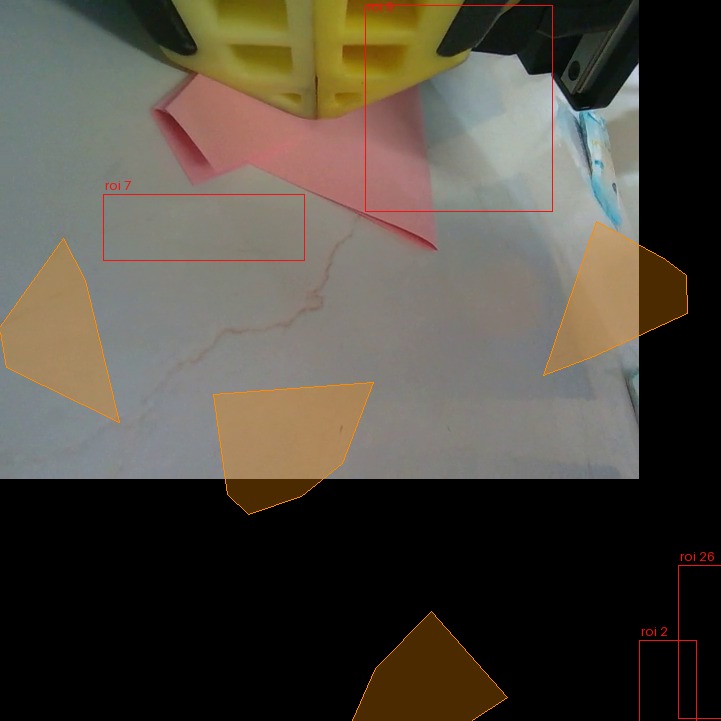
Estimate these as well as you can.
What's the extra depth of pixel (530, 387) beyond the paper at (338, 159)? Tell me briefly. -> By about 4.5 cm.
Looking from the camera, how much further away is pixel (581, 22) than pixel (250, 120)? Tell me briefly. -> The gap is 2.7 cm.
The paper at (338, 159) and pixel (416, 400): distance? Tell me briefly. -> About 6.0 cm apart.
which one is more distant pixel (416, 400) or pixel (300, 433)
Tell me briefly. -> Pixel (416, 400) is further away.
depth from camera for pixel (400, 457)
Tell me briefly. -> Its depth is about 8.2 cm.
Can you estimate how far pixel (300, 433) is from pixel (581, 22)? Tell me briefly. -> That's roughly 12.4 cm.
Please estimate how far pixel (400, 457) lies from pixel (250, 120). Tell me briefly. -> 7.6 cm or so.
